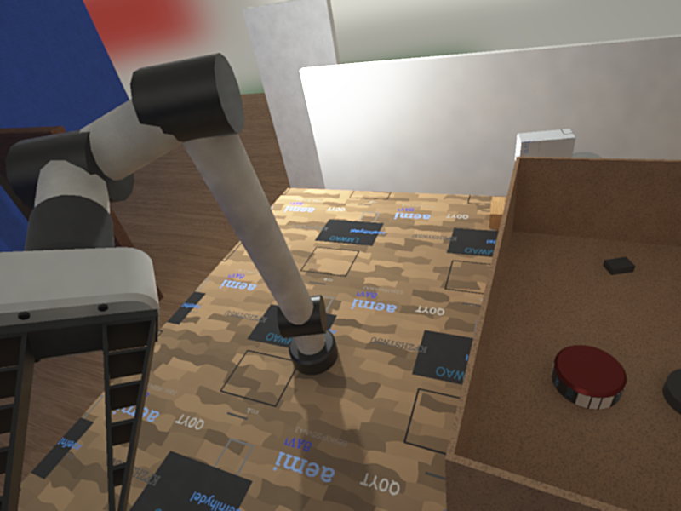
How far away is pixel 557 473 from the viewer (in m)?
0.48

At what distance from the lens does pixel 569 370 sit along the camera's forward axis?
0.55m

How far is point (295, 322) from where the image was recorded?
0.59 m

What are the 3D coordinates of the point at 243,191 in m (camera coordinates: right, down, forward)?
(-0.091, -0.060, 0.380)

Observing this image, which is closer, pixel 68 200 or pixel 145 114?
pixel 68 200

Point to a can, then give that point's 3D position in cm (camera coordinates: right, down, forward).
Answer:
[588,376], at (32.7, 16.0, 53.6)

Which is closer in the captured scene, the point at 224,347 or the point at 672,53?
the point at 224,347

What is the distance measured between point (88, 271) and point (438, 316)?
23.02 inches

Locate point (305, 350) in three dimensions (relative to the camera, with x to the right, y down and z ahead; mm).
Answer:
(-56, 150, 644)

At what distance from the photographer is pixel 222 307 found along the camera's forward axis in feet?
2.72

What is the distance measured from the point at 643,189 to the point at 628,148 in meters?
0.42

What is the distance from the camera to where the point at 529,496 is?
1.109 ft

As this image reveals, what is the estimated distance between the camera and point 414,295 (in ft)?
2.51

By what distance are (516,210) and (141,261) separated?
0.76m

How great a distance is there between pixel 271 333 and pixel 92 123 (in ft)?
1.65

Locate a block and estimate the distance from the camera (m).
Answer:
(619, 266), 0.711 m

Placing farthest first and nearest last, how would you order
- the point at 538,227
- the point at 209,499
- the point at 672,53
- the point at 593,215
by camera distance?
the point at 672,53
the point at 538,227
the point at 593,215
the point at 209,499

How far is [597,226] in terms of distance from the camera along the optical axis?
2.562 ft

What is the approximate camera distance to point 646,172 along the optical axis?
2.265 ft
